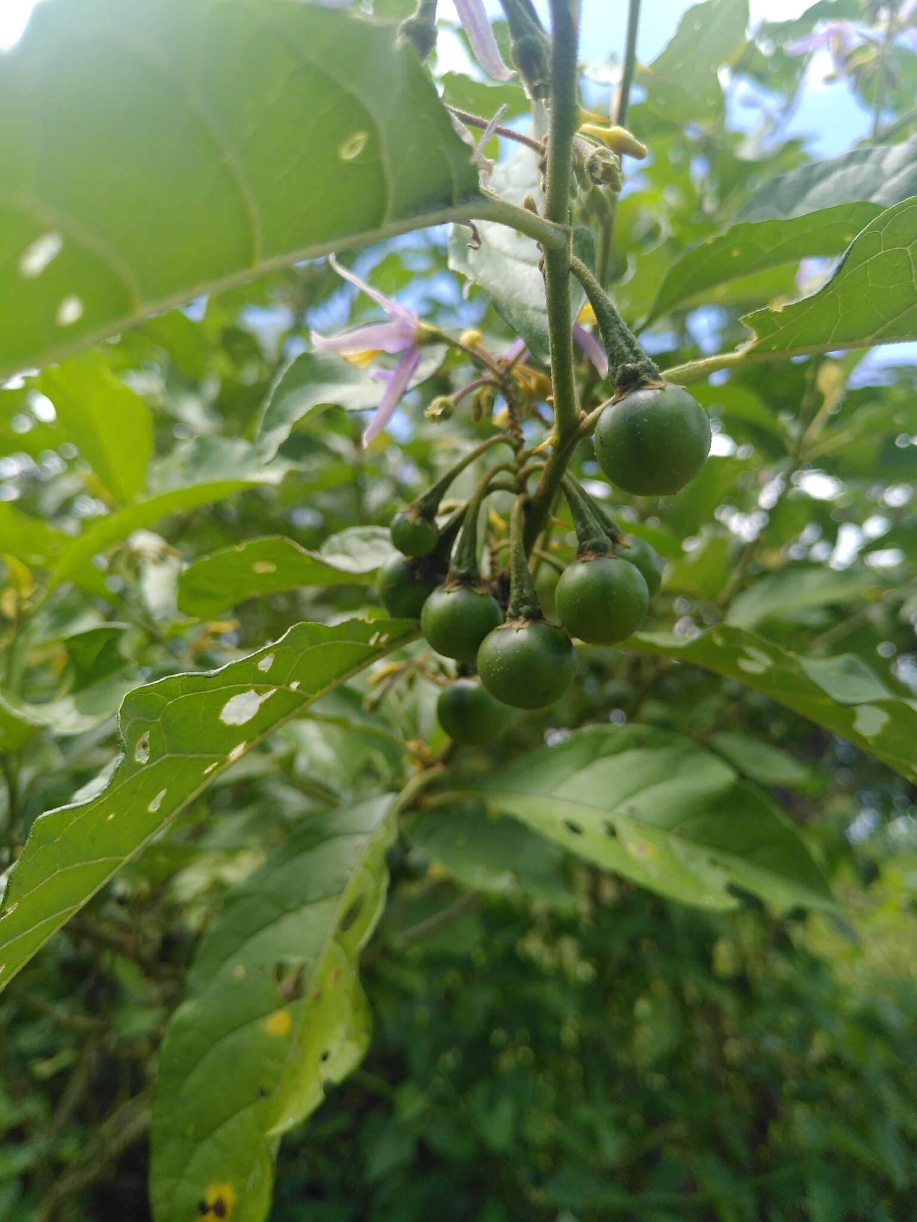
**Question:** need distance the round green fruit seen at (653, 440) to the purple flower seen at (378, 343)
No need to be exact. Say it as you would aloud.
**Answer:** two inches

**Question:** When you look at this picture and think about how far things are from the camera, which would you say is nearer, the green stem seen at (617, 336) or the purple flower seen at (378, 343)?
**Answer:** the green stem

